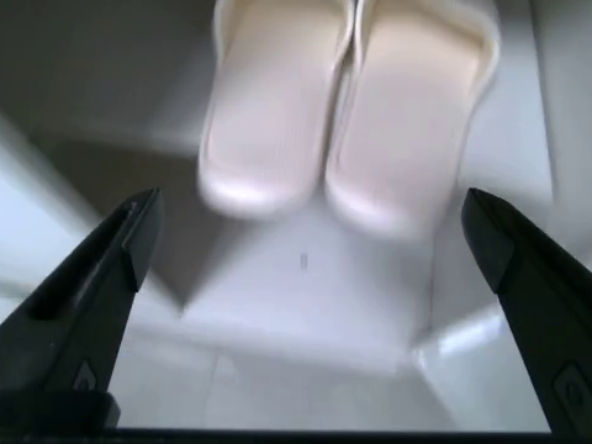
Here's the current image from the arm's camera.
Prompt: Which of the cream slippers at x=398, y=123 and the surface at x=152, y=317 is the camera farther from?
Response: Farther: the surface at x=152, y=317

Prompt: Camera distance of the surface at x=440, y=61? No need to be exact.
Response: Around 229 mm.

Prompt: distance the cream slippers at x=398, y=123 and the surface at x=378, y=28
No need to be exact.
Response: Around 63 mm.

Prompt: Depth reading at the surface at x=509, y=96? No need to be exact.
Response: About 245 mm.

